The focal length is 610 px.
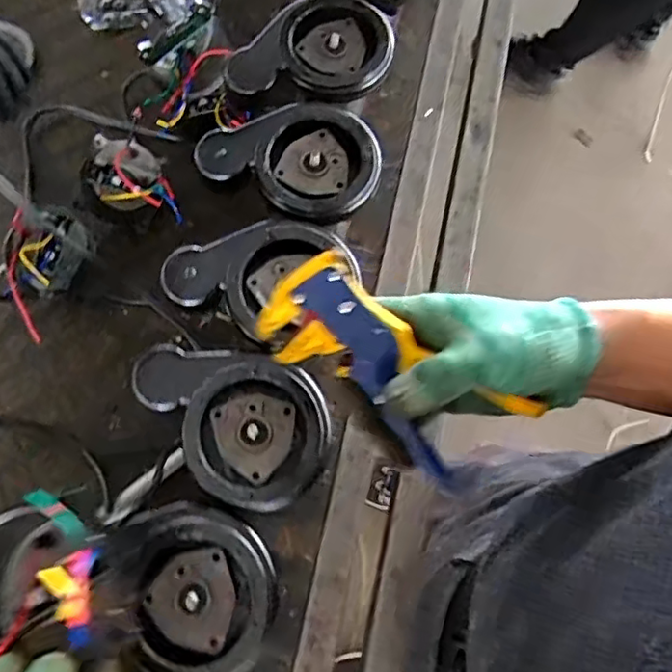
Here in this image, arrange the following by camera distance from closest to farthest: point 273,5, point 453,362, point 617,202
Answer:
1. point 453,362
2. point 273,5
3. point 617,202

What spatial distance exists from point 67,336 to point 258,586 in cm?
37.3

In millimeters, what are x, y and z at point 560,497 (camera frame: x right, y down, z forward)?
(142, 102, 429)

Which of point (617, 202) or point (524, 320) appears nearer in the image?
point (524, 320)

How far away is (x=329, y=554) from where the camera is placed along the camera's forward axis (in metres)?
0.65

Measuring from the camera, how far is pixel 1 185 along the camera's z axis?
0.45 meters

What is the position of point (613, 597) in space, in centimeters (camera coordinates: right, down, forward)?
(12.7, 12.1, 31.7)

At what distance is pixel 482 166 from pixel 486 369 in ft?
1.61

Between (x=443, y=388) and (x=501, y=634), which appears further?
(x=501, y=634)

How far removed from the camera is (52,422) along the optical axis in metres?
0.64

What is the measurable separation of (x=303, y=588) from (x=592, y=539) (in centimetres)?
35.7

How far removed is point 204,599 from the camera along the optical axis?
45.6cm

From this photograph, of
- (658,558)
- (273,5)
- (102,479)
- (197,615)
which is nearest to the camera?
(658,558)

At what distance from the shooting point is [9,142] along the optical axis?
69.8 cm

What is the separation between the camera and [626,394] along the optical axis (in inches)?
15.96

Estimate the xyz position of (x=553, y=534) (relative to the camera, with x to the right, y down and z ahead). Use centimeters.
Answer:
(12.6, 11.6, 39.3)

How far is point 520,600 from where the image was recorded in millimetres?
386

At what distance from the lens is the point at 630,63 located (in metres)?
1.79

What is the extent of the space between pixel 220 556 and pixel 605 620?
0.861ft

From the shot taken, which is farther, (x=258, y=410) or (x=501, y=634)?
(x=258, y=410)

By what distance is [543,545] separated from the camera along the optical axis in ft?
1.30

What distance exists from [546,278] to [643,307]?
4.297ft

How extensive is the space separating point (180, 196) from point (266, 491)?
0.39 m
